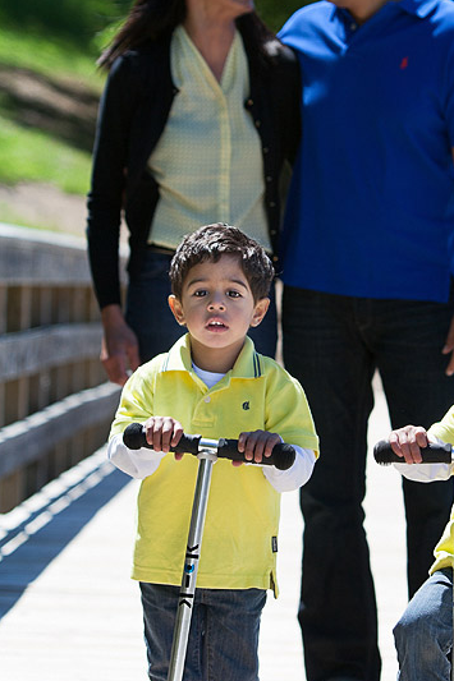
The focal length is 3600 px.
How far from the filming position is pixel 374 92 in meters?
8.14

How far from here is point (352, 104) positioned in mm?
8180

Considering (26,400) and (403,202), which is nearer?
(403,202)

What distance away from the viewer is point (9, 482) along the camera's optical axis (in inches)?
554

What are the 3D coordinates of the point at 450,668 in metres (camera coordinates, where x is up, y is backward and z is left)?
(-0.56, -6.14, -0.38)

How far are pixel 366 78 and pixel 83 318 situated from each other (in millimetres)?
11641

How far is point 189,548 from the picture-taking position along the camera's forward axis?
6021 millimetres

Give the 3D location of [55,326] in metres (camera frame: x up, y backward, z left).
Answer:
(0.07, -16.80, 0.80)

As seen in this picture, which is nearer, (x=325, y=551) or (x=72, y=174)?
(x=325, y=551)

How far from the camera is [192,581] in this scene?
6023mm

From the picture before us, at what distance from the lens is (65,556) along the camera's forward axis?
12570mm

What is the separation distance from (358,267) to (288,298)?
33cm

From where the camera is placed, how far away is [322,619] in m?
8.38

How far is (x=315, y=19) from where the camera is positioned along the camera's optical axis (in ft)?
28.0

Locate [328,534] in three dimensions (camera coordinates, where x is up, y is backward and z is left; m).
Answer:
(-0.45, -8.39, -0.23)

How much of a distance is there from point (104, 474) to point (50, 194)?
84.3 feet

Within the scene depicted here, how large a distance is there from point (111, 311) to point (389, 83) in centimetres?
82

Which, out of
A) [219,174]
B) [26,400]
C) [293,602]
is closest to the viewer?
[219,174]

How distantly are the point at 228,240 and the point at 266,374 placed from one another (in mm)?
313

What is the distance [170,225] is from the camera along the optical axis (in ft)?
26.1

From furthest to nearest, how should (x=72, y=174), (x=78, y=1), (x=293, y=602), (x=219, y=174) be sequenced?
(x=78, y=1) → (x=72, y=174) → (x=293, y=602) → (x=219, y=174)

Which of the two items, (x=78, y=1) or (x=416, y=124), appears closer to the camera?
(x=416, y=124)

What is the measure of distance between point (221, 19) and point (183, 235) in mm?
517
